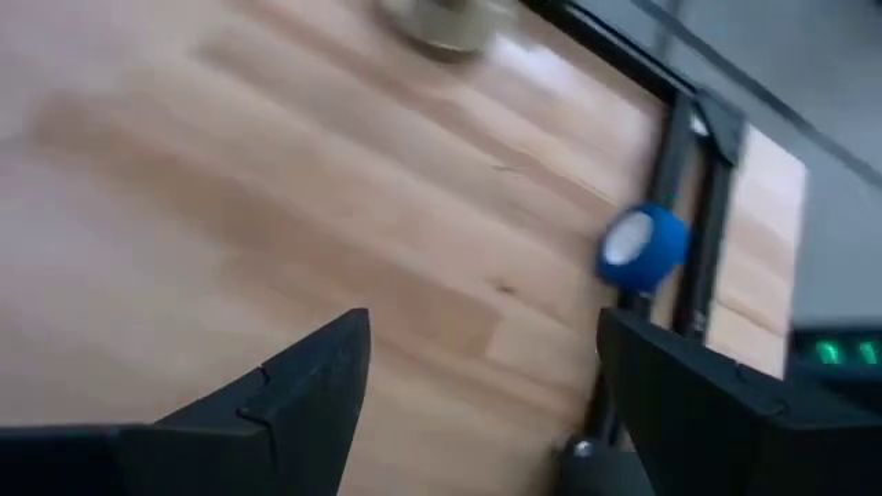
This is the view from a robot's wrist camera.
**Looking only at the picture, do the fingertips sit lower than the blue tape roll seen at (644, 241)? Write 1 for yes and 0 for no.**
1

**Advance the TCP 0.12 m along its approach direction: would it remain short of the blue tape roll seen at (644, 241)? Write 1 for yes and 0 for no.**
1

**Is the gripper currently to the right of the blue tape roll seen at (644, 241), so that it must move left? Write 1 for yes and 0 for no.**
0

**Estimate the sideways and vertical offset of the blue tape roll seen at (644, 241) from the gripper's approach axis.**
right by 0.125 m / down by 0.051 m

